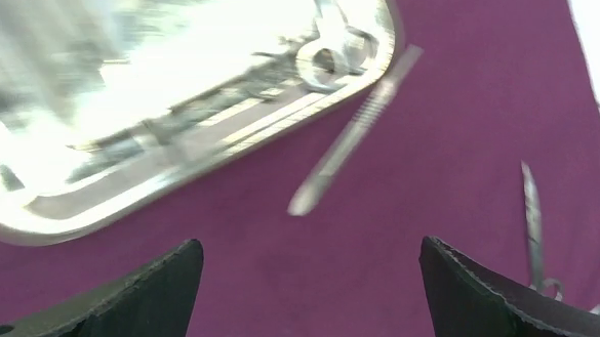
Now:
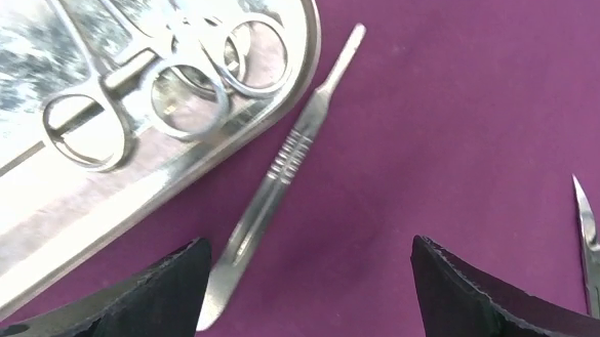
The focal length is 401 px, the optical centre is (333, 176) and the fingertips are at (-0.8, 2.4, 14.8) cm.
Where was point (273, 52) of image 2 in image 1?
[369, 51]
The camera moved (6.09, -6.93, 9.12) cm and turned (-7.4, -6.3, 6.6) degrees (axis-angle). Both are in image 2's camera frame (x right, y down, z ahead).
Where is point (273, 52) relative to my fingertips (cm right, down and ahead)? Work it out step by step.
In image 1: (369, 51)
Lens distortion: small
With the camera's turn undone = (369, 51) rotated by (7.4, 6.3, -6.6) degrees = (398, -17)
Parallax in x = 398 - 273 = 125 px
Pixels from centre = 398 - 333 = 65 px
Depth = (focal length * move right - pixels from centre * move ahead) / parallax = (401 * 6.09 - 65 * 9.12) / 125 = (2442.09 - 592.8) / 125 = 1849.29 / 125 = 14.8 cm
Right of the camera = (x - centre x) * depth / focal length = (273 - 333) * 14.8 / 401 = -2.2 cm
Down from the camera = (y - centre y) * depth / focal length = (52 - 176) * 14.8 / 401 = -4.6 cm
Offset = (right, down, depth) - fingertips = (-2.2, -4.6, 14.8) - (-0.8, 2.4, 14.8) = (-1.4, -7.0, 0.0) cm
Between the fingers? no
